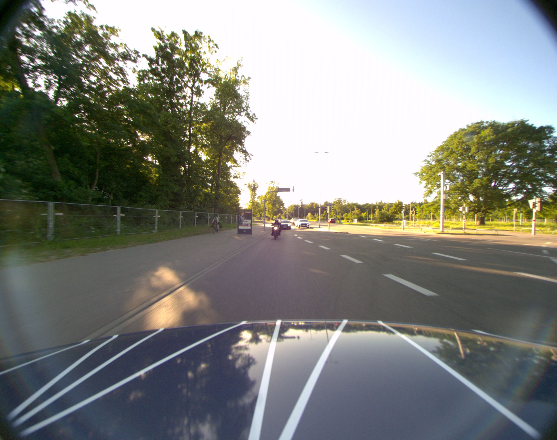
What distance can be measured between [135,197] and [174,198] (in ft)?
12.2

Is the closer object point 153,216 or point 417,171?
point 153,216

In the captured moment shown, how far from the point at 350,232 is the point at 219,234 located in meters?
13.6

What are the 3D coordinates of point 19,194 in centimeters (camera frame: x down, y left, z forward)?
(-133, 1252, 940)

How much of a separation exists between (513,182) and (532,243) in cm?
2988

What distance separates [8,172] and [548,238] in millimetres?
35839

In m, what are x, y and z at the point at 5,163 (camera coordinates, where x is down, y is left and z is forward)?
(-2.90, 13.48, 9.63)

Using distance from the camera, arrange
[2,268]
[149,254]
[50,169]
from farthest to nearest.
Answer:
1. [50,169]
2. [149,254]
3. [2,268]

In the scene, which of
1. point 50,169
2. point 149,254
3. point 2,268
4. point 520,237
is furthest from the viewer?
point 520,237

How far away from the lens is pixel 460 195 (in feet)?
112

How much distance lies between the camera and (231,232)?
67.6ft

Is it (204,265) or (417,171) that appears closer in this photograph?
(204,265)

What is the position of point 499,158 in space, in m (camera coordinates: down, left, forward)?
(-10.14, -35.11, 31.17)

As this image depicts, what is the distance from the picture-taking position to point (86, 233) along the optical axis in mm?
10635

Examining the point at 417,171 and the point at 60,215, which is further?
the point at 417,171

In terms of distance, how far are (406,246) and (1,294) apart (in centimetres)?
1447

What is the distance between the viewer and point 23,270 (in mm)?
5766

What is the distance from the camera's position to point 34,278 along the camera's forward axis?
16.6ft

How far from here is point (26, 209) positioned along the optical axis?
958 centimetres

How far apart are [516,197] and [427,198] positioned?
13.6 meters

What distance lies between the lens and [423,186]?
45323 mm

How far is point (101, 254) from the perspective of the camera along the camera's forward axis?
8213 mm

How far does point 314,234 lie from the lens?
19491mm
